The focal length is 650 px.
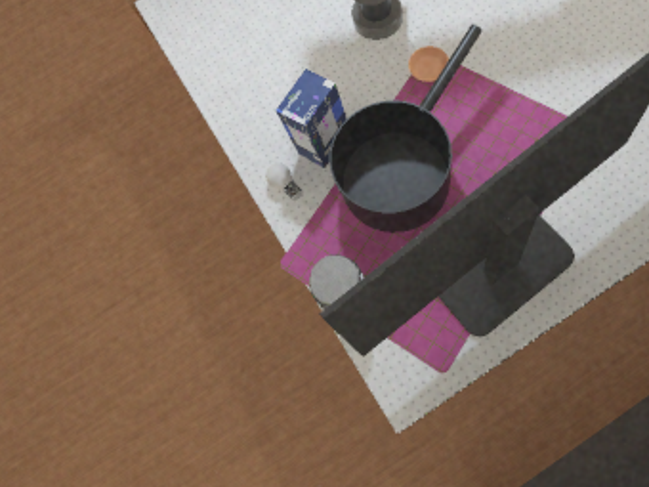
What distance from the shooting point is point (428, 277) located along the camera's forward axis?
83.6 cm

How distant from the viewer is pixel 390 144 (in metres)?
1.163

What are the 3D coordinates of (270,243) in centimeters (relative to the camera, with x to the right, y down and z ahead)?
(-15.2, -0.2, 183.2)

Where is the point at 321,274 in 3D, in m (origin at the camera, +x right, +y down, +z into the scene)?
(-0.004, 0.046, 1.005)

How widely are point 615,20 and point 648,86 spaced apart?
45.8 centimetres

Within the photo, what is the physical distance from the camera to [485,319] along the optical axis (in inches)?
41.00

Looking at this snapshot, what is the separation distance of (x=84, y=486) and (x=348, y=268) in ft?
3.732

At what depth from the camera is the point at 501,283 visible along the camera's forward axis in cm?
105.3

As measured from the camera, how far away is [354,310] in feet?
2.367

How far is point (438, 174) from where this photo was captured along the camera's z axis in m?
1.130

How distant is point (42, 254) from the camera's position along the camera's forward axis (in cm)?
195.2

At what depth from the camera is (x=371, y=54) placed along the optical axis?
4.029 ft

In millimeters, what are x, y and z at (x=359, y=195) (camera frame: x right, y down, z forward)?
(64, -86, 1145)

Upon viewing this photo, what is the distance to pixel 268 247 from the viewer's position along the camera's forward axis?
6.003 feet
